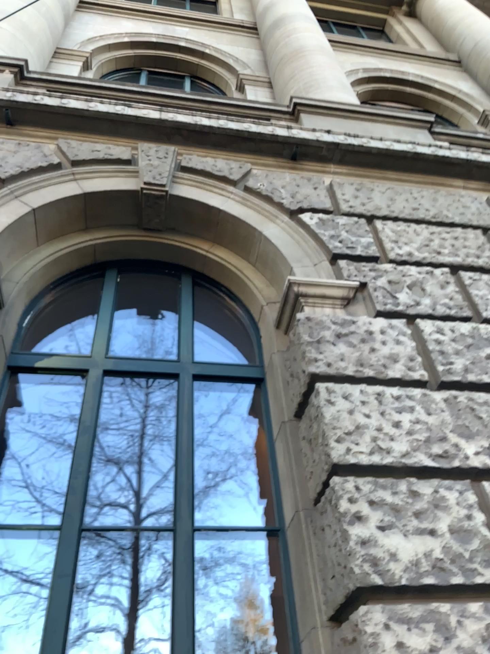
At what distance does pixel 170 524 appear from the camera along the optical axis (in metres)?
2.72

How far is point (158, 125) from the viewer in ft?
13.6

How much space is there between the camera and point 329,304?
320 cm

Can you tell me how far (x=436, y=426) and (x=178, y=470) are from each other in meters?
1.32

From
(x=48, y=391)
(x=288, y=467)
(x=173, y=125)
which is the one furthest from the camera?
(x=48, y=391)

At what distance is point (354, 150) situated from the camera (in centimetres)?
443

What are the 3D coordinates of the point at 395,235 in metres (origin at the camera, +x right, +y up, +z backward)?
(1.04, 0.58, -3.75)

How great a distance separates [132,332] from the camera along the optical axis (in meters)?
4.82

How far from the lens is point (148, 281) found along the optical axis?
169 inches

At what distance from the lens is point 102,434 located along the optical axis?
307 cm

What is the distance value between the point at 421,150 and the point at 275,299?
1.97 meters

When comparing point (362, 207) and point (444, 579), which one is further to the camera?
point (362, 207)

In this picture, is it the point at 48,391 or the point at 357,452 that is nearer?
the point at 357,452

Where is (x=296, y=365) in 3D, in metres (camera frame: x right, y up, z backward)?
(0.29, -0.25, -3.09)

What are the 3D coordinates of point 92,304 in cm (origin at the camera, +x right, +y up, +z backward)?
(-113, 12, -408)

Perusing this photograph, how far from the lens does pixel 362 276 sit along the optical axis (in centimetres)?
338

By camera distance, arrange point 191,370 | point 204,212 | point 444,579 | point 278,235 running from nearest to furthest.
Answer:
point 444,579, point 191,370, point 278,235, point 204,212

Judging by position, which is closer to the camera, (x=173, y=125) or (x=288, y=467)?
(x=288, y=467)

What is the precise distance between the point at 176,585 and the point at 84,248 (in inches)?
87.0

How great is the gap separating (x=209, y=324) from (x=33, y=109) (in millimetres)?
2098

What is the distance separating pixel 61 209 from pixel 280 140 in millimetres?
1793

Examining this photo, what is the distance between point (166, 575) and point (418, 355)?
5.51 feet

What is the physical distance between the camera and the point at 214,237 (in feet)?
12.9
